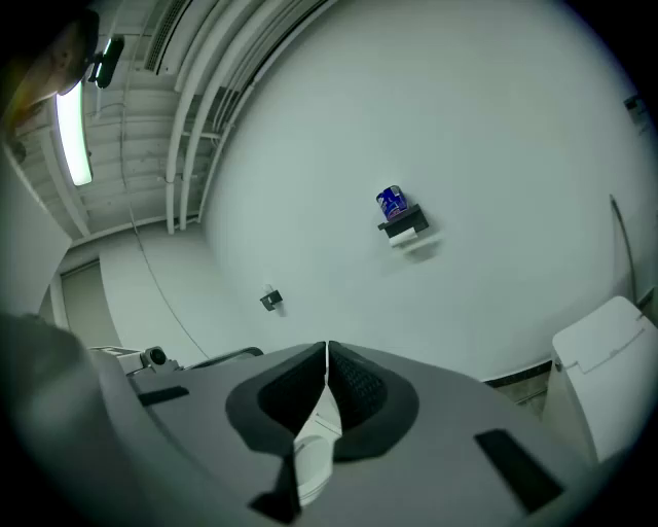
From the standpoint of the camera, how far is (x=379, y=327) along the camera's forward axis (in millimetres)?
806

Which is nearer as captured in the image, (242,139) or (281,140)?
(281,140)

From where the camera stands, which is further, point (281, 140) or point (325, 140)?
point (281, 140)

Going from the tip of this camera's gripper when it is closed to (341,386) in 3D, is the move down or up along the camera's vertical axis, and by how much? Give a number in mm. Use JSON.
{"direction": "down", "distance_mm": 28}

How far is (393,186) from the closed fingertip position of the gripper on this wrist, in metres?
0.582

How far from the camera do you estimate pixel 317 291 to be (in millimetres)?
982

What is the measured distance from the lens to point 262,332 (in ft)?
5.457

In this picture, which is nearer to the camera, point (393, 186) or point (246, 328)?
point (393, 186)

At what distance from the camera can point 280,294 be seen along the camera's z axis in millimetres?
1224

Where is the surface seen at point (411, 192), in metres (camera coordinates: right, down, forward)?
(0.331, -0.285, 0.551)

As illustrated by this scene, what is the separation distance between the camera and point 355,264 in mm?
784

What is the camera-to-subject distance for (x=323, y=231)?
831mm

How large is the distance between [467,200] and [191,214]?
266.0 centimetres

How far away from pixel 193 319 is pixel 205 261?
2.576 feet

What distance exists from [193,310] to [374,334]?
205.3cm

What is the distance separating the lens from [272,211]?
99.9 cm

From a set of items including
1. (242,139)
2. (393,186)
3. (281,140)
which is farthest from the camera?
(242,139)

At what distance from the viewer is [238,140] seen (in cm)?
102.0

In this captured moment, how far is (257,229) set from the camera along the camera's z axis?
1.146 m

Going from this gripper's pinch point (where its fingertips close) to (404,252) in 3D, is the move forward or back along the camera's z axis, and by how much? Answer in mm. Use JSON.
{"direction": "forward", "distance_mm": 531}

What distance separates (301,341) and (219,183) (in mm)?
1787

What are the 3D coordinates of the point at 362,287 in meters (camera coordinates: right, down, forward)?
(0.173, 0.125, 0.797)

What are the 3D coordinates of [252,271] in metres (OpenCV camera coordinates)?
(-0.719, 0.070, 1.365)

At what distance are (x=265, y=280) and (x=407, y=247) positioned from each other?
3.680ft

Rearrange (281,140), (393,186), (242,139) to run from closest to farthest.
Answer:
(393,186) < (281,140) < (242,139)

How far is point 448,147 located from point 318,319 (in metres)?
1.174

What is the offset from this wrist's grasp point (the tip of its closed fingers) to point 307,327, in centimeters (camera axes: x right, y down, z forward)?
(-15.9, 44.3, 104.0)
